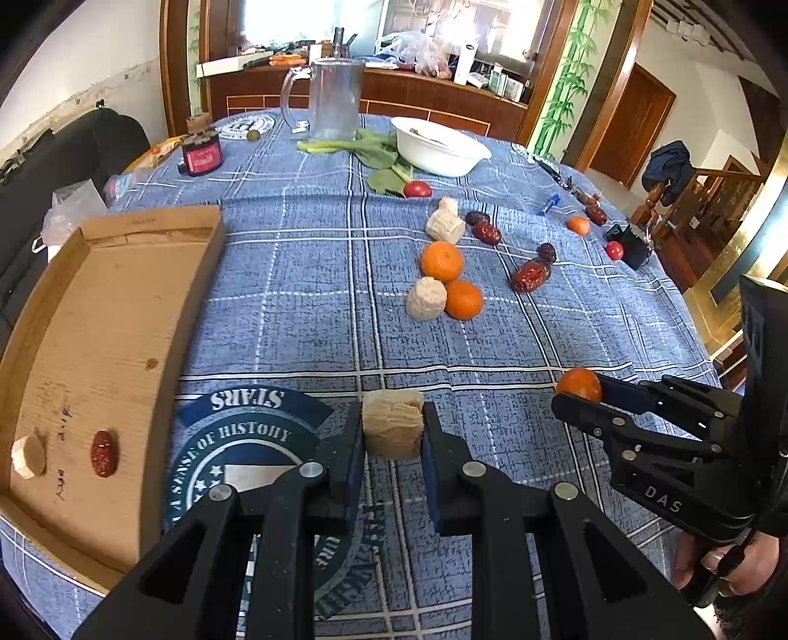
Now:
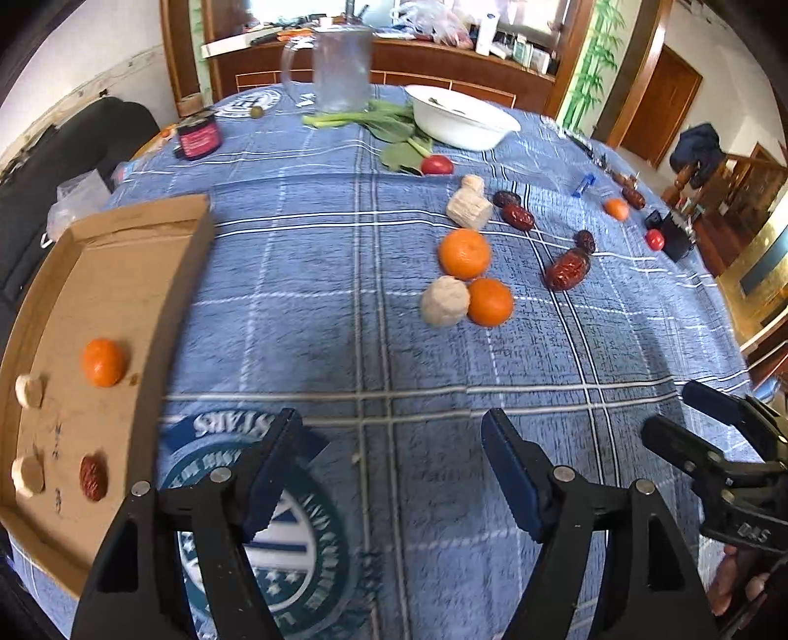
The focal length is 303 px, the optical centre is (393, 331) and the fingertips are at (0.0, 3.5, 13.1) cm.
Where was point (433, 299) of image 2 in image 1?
[416, 295]
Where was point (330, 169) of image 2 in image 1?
[325, 191]
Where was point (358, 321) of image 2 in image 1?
[355, 315]
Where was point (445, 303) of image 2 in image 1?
[427, 298]
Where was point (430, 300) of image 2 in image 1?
[413, 297]
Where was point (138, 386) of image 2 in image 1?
[160, 370]
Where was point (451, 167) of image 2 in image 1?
[429, 191]
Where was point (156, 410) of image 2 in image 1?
[173, 390]
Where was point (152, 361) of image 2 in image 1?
[173, 348]
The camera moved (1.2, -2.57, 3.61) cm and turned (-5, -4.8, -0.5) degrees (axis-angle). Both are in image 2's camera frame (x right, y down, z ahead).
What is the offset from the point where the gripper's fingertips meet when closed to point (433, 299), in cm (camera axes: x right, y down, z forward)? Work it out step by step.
Same point in image 1: (416, 295)
Lens distortion: small
With the camera's turn undone = (416, 295) rotated by (5, 4.8, 0.5) degrees = (443, 268)
Disparity in y = 268 - 299 = -31 px
Pixels from centre = 268 - 331 = -63 px
Depth = (focal length · move down - pixels from centre · move ahead) / disparity = (303 · (-2.57) - (-63) · 3.61) / (-31) = (-778.71 - (-227.43)) / (-31) = -551.28 / (-31) = 17.8 cm
Right of the camera = (x - centre x) · depth / focal length = (433 - 393) · 17.8 / 303 = 2.3 cm
Down from the camera = (y - centre y) · depth / focal length = (299 - 331) · 17.8 / 303 = -1.9 cm
From the fingertips = (right, down, depth) - fingertips = (2.3, -1.9, 17.8) - (0.0, 3.5, 13.1) = (2.3, -5.4, 4.7) cm
Would the fingertips close on that exact spot? no
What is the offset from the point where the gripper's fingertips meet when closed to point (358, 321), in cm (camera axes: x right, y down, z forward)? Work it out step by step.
Same point in image 1: (355, 315)
Lens distortion: small
With the camera's turn undone = (355, 315) rotated by (5, 4.8, 0.5) degrees = (381, 288)
Disparity in y = 288 - 321 = -33 px
Pixels from centre = 288 - 331 = -43 px
Depth = (focal length · move down - pixels from centre · move ahead) / disparity = (303 · (-2.57) - (-43) · 3.61) / (-33) = (-778.71 - (-155.23)) / (-33) = -623.48 / (-33) = 18.9 cm
Right of the camera = (x - centre x) · depth / focal length = (358 - 393) · 18.9 / 303 = -2.2 cm
Down from the camera = (y - centre y) · depth / focal length = (321 - 331) · 18.9 / 303 = -0.6 cm
From the fingertips = (right, down, depth) - fingertips = (-2.2, -0.6, 18.9) - (0.0, 3.5, 13.1) = (-2.2, -4.1, 5.8) cm
Would the fingertips close on that exact spot? no
